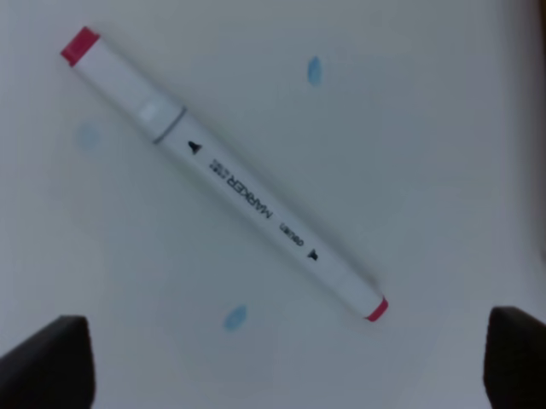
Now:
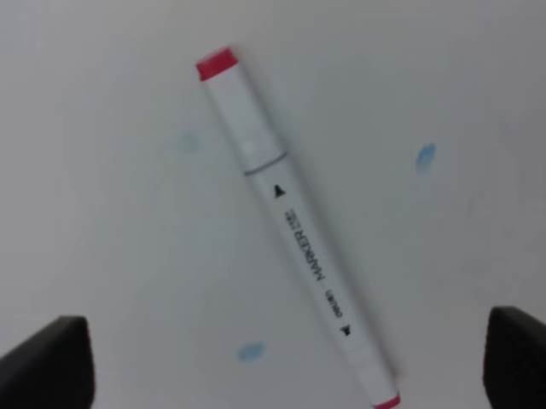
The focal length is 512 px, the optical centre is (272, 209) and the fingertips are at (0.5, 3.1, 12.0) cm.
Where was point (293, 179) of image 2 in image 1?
[203, 131]
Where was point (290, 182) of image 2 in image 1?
[201, 135]
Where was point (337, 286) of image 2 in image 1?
[288, 218]
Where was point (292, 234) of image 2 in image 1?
[224, 182]
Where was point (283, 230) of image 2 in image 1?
[215, 183]
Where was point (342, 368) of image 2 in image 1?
[324, 295]
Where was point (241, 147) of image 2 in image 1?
[139, 116]
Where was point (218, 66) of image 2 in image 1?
[83, 45]
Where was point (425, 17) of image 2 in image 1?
out of view
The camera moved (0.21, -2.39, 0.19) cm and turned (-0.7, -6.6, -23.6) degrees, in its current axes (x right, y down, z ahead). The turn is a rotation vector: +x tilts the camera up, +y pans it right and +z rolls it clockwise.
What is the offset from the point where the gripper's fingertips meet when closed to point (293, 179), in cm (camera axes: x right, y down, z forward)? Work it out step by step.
Match in image 1: (203, 131)
Lens distortion: small
Without the rotation = (203, 131) rotated by (0.7, 6.6, 23.6) degrees = (299, 116)
Parallax in y = 116 − 179 = -63 px
Pixels from centre = 116 − 209 = -93 px
Depth = (focal length × move down − pixels from centre × move ahead) ÷ parallax = (512 × (-2.39) − (-93) × 0.19) ÷ (-63) = (-1223.68 − (-17.67)) ÷ (-63) = -1206.01 ÷ (-63) = 19.1 cm
Right of the camera = (x − centre x) × depth ÷ focal length = (293 − 272) × 19.1 ÷ 512 = 0.8 cm
Down from the camera = (y − centre y) × depth ÷ focal length = (179 − 209) × 19.1 ÷ 512 = -1.1 cm
From the fingertips = (right, down, depth) − fingertips = (0.8, -1.1, 19.1) − (0.5, 3.1, 12.0) = (0.3, -4.2, 7.1) cm
Between the fingers? no
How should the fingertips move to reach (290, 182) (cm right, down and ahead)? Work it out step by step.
Match in image 1: (201, 135)
Lens distortion: small
Without the rotation = (201, 135) rotated by (0.7, 6.6, 23.6) degrees = (295, 119)
Parallax in y = 119 − 182 = -63 px
Pixels from centre = 119 − 209 = -90 px
Depth = (focal length × move down − pixels from centre × move ahead) ÷ parallax = (512 × (-2.39) − (-90) × 0.19) ÷ (-63) = (-1223.68 − (-17.1)) ÷ (-63) = -1206.58 ÷ (-63) = 19.2 cm
Right of the camera = (x − centre x) × depth ÷ focal length = (290 − 272) × 19.2 ÷ 512 = 0.7 cm
Down from the camera = (y − centre y) × depth ÷ focal length = (182 − 209) × 19.2 ÷ 512 = -1.0 cm
From the fingertips = (right, down, depth) − fingertips = (0.7, -1.0, 19.2) − (0.5, 3.1, 12.0) = (0.2, -4.1, 7.2) cm
Between the fingers? no
